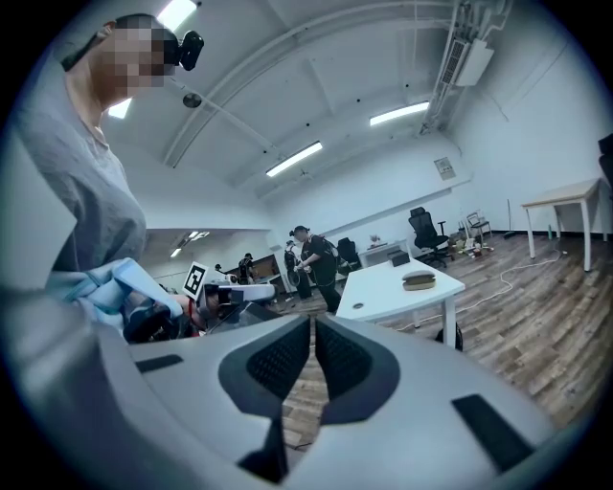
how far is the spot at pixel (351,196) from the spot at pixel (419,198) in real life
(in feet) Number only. 5.7
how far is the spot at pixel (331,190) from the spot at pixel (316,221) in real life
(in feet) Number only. 3.1
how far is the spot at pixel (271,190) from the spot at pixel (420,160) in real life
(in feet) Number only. 13.5
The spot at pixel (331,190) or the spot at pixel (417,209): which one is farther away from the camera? spot at pixel (331,190)
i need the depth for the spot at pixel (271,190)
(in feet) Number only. 13.0
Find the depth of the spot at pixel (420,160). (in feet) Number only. 9.3
